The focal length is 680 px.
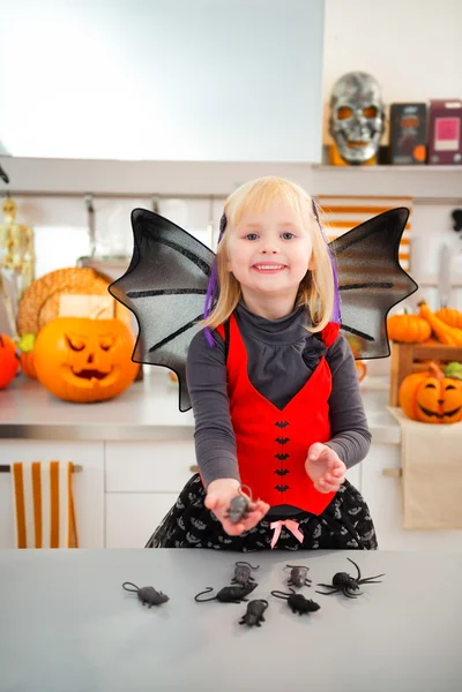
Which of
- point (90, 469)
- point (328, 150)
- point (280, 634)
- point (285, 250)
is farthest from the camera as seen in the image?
point (328, 150)

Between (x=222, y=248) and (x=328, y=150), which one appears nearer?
(x=222, y=248)

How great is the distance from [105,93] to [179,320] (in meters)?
1.02

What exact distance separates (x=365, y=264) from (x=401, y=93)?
1212 mm

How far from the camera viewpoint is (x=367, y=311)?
105cm

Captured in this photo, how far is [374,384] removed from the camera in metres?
2.03

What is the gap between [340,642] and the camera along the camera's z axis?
2.01 feet

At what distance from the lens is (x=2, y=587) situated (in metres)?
0.71

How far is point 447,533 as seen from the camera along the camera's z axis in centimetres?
160

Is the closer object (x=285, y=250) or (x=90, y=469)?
(x=285, y=250)

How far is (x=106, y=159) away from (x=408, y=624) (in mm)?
1494

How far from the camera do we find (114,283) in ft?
3.23

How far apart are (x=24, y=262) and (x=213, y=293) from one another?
1.27 meters

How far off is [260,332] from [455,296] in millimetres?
1381

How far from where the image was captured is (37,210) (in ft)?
6.79

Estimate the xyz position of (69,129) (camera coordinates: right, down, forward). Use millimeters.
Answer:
(-428, -576, 1806)

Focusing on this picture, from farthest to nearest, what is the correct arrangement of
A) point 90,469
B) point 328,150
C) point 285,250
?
point 328,150
point 90,469
point 285,250

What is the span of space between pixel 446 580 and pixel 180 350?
0.48m

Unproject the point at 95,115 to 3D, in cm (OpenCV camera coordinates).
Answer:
(-36, -61, 179)

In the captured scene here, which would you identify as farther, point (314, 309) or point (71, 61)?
point (71, 61)

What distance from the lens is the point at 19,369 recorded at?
2.10 m

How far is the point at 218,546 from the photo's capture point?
35.6 inches

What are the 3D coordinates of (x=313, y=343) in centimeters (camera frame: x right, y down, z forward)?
(11, 0, 90)
